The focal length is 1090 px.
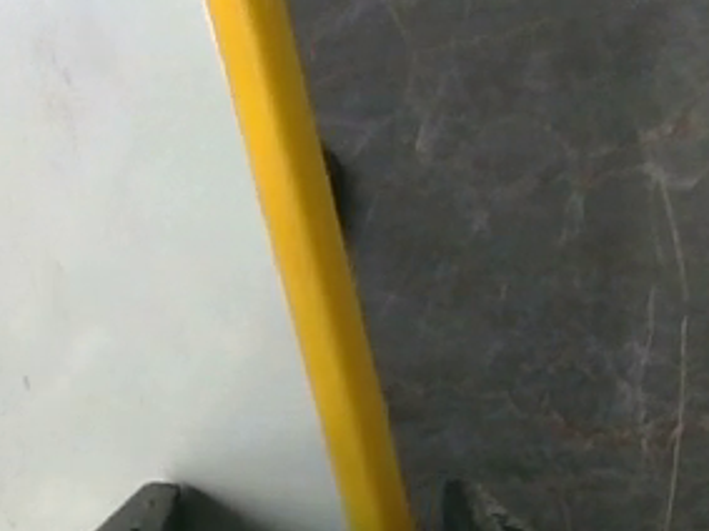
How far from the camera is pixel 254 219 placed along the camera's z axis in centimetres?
11.6

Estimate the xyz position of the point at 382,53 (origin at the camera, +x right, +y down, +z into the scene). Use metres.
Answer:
(0.007, -0.052, 0.275)

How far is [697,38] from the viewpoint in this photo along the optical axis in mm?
226

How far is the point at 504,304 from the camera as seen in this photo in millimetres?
225

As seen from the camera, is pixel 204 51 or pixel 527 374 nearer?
pixel 204 51

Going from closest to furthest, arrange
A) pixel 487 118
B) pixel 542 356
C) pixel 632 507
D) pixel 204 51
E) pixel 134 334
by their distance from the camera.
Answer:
pixel 204 51 → pixel 134 334 → pixel 632 507 → pixel 542 356 → pixel 487 118

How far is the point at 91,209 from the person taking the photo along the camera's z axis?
131 mm

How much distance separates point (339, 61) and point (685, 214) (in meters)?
0.11

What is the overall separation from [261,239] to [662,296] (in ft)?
0.37

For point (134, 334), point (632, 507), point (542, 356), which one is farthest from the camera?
point (542, 356)

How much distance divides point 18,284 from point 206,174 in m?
0.04

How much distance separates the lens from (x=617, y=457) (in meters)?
0.20

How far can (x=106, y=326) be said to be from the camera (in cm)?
14.0

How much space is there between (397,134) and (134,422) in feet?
0.44

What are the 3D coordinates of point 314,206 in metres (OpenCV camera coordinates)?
(-0.004, -0.006, 0.114)

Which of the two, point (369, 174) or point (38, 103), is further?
point (369, 174)

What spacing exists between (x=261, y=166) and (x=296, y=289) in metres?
0.01

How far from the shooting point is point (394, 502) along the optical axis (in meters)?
0.12

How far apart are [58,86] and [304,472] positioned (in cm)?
5.3

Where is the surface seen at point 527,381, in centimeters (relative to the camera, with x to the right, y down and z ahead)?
(3.4, 2.3, 21.4)

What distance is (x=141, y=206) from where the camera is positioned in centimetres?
12.6

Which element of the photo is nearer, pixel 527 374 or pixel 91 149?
pixel 91 149

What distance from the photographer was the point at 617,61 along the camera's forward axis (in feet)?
0.77
